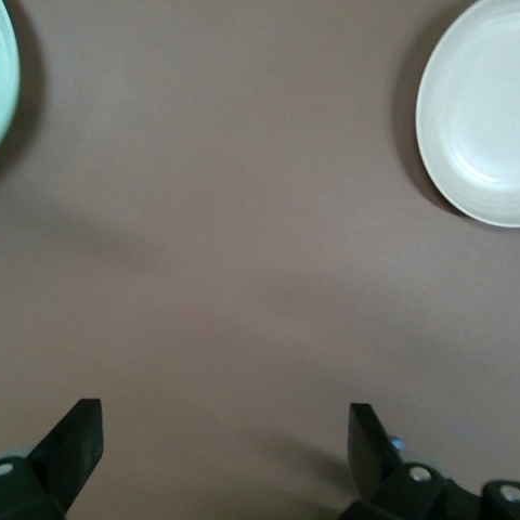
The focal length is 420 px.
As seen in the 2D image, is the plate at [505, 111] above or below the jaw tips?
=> above
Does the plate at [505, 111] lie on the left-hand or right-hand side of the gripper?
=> right
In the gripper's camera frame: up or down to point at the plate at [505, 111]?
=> up
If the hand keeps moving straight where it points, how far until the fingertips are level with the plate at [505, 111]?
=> around 22.3 centimetres
